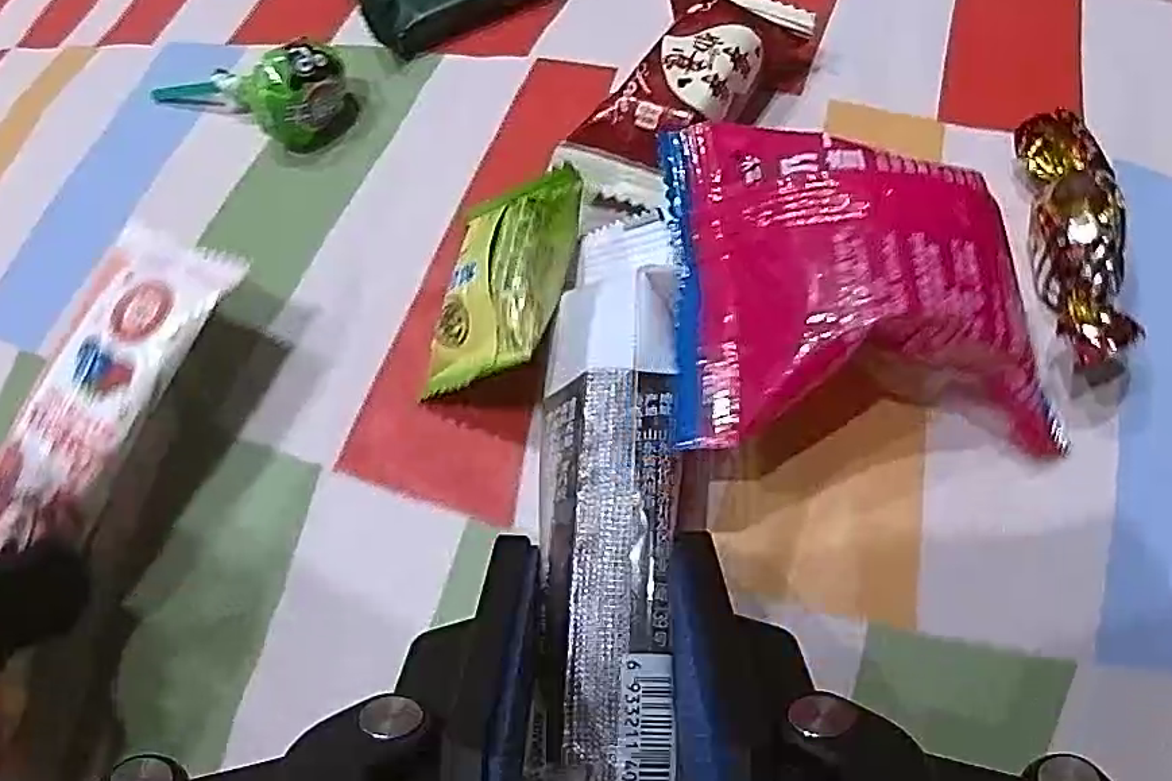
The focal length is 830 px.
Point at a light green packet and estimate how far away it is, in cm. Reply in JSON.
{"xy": [502, 290], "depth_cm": 14.1}
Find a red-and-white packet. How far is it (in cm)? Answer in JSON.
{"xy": [704, 68], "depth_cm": 16.1}
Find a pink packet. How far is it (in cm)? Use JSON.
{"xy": [846, 283], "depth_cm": 11.9}
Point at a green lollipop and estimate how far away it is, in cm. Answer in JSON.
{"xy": [306, 95], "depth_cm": 18.0}
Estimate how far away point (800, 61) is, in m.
0.185
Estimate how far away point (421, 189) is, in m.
0.181
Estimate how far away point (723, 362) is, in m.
0.121
